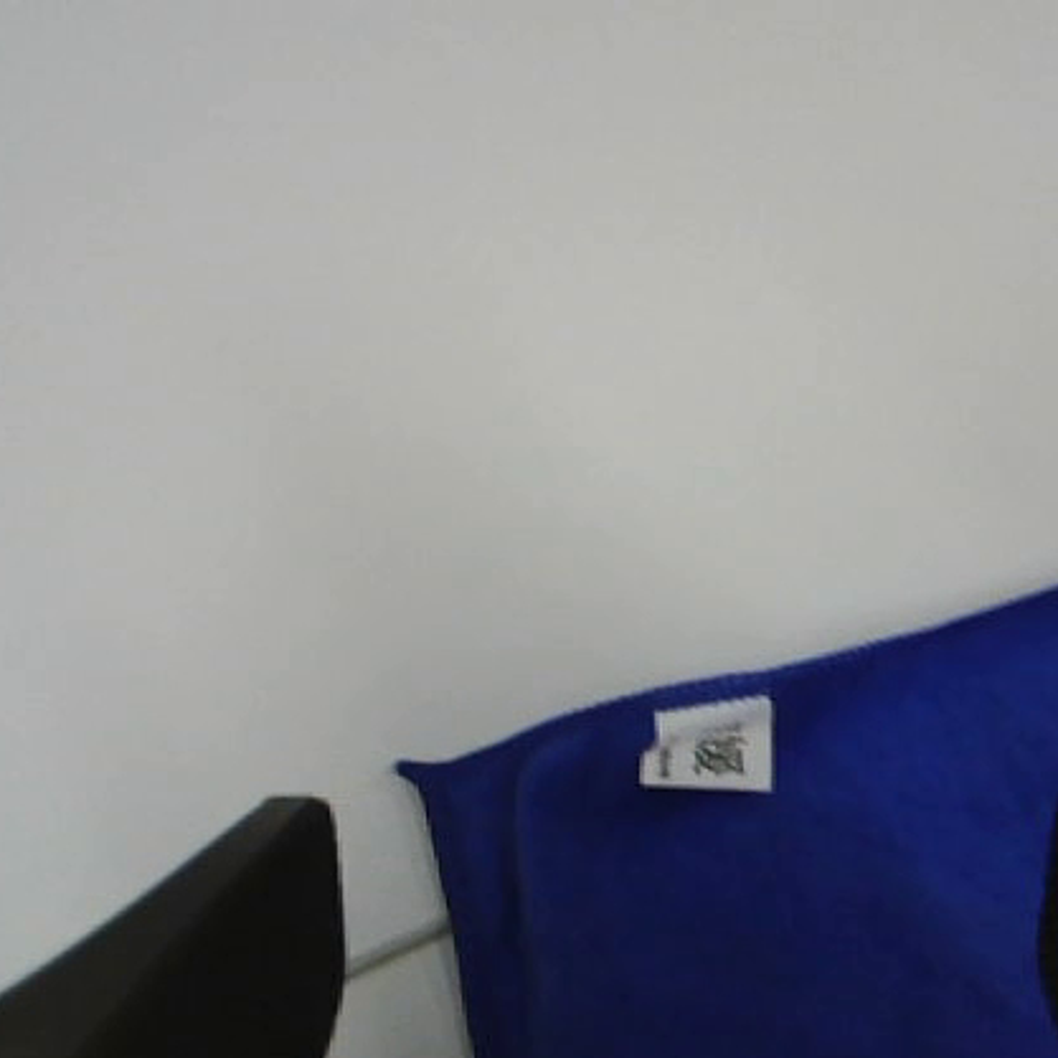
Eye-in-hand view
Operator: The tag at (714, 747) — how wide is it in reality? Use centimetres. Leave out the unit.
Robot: 2.5
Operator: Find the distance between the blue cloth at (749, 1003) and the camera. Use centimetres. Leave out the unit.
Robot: 25.6
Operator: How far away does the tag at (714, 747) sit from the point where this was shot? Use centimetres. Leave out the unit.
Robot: 28.5
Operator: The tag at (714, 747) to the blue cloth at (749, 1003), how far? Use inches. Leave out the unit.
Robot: 2.2
